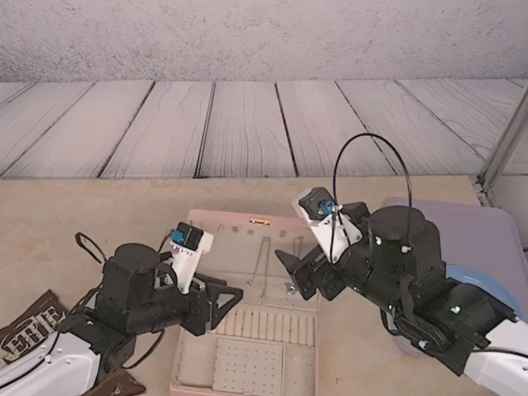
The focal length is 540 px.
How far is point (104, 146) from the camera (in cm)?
120.5
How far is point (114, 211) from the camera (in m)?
1.184
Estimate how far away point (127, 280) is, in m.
0.634
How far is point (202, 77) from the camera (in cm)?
107.5
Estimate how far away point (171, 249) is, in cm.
73.5
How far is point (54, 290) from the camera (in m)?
1.042
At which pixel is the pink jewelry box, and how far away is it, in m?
(257, 359), 0.873 m
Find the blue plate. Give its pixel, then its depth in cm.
(490, 287), 101.8 cm
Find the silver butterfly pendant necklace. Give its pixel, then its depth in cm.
(265, 246), 87.5 cm
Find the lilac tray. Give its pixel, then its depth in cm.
(471, 235), 112.5 cm
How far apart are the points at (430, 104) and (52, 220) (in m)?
0.837
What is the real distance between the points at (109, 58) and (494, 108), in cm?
79.9
